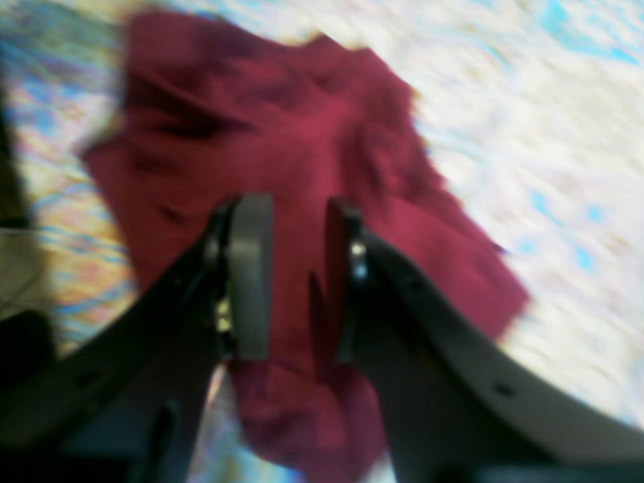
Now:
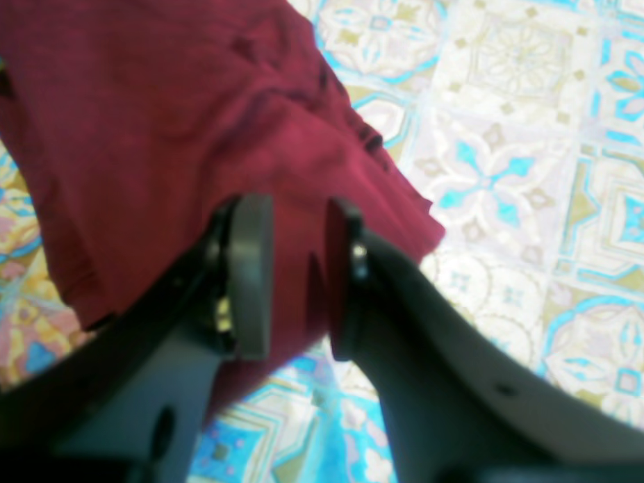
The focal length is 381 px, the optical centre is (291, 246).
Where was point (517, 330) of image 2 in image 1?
[604, 379]
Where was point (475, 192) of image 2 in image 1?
[551, 240]
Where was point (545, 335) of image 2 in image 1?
[632, 384]
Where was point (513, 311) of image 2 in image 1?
[598, 360]
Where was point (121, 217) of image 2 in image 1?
hidden
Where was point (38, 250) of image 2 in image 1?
[126, 294]
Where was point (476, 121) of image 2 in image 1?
[547, 171]
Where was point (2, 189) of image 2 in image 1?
[91, 237]
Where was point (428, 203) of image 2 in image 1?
[505, 251]
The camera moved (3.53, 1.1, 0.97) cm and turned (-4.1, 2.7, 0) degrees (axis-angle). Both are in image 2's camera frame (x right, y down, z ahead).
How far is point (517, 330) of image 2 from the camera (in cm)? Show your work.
Same point in image 1: (604, 379)
Lens distortion: small
With the camera's turn undone = (604, 379) rotated by (4.1, -2.7, 0) degrees = (569, 345)
Shift in x = 569 − 517 = 52 px
Pixels from centre = 569 − 291 = 278 px
Depth = (focal length × move right − pixels from centre × move ahead) ÷ shift = (381 × 3.53 − 278 × 0.97) ÷ 52 = (1344.93 − 269.66) ÷ 52 = 1075.27 ÷ 52 = 20.7 cm
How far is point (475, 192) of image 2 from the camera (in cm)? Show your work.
Same point in image 1: (551, 240)
Lens distortion: small
With the camera's turn undone = (551, 240) rotated by (4.1, -2.7, 0) degrees = (526, 213)
Shift in x = 526 − 475 = 51 px
Pixels from centre = 526 − 291 = 235 px
Depth = (focal length × move right − pixels from centre × move ahead) ÷ shift = (381 × 3.53 − 235 × 0.97) ÷ 51 = (1344.93 − 227.95) ÷ 51 = 1116.98 ÷ 51 = 21.9 cm
